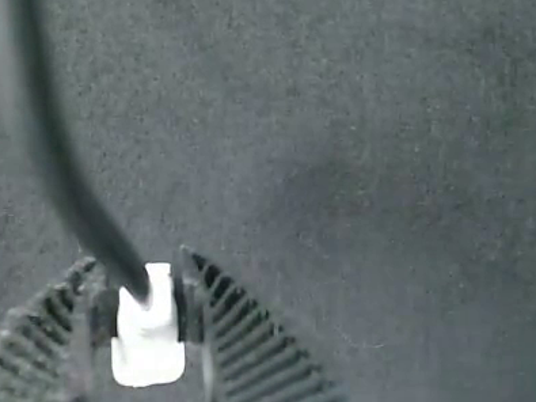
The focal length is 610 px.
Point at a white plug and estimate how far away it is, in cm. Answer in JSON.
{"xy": [148, 352], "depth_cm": 12.3}
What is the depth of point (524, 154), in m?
0.21
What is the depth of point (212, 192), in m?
0.20
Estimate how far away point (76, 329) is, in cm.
10.3
